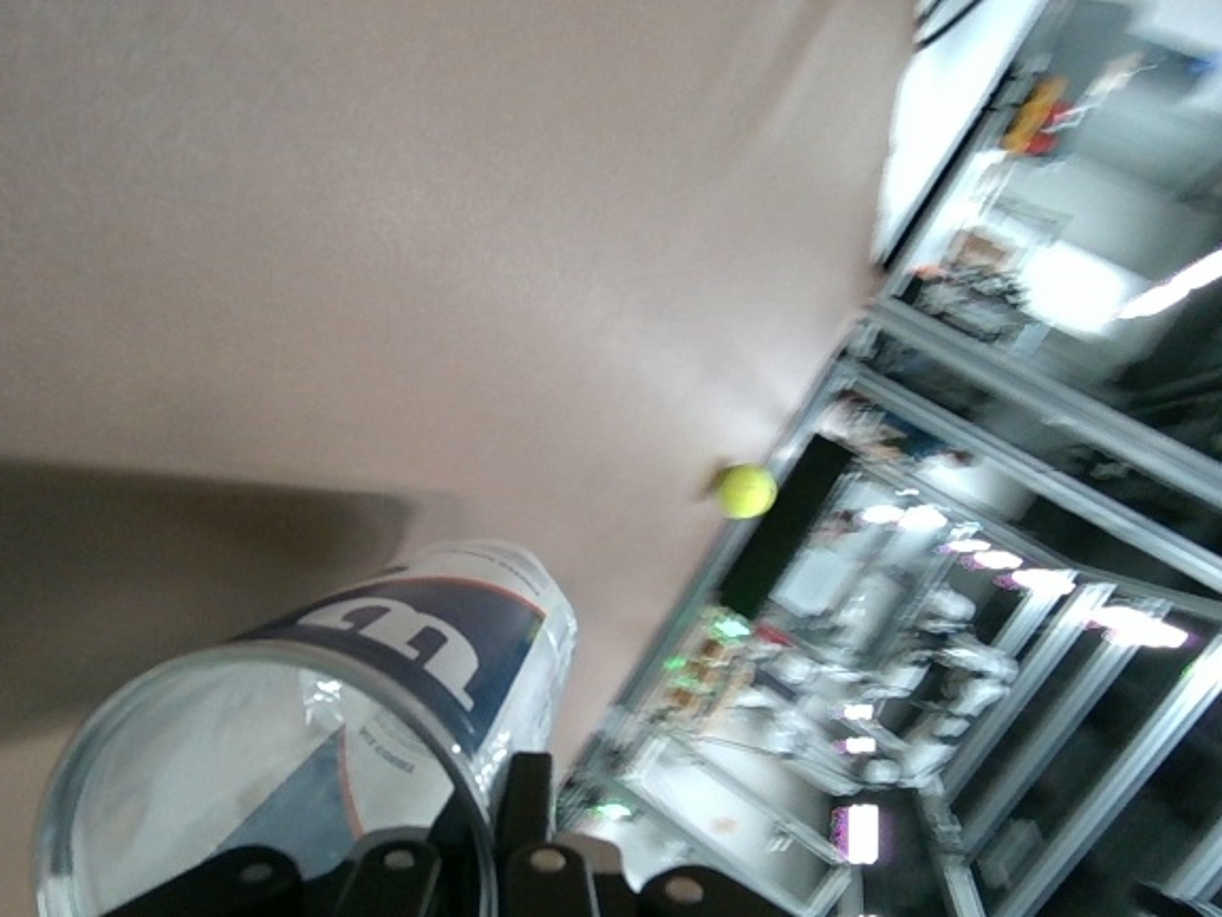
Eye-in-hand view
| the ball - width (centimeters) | 6.2 |
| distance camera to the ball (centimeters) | 87.4 |
